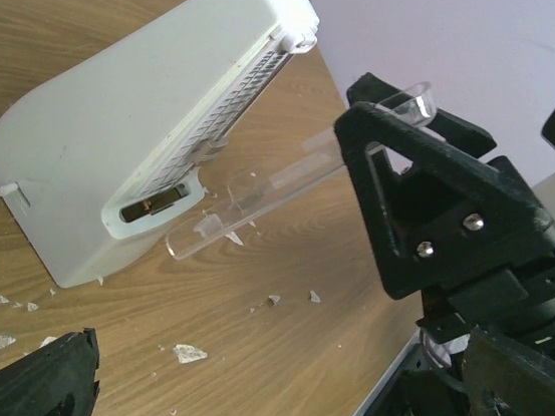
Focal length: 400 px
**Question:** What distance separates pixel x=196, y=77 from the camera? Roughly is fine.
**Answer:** About 16cm.

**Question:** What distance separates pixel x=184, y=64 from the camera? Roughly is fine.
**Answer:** About 16cm.

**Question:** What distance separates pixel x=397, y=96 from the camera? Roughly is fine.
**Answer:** About 18cm.

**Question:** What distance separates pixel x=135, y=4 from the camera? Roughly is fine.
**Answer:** About 40cm.

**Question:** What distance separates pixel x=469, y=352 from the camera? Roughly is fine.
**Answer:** About 9cm.

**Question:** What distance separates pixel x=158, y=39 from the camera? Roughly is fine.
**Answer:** About 16cm.

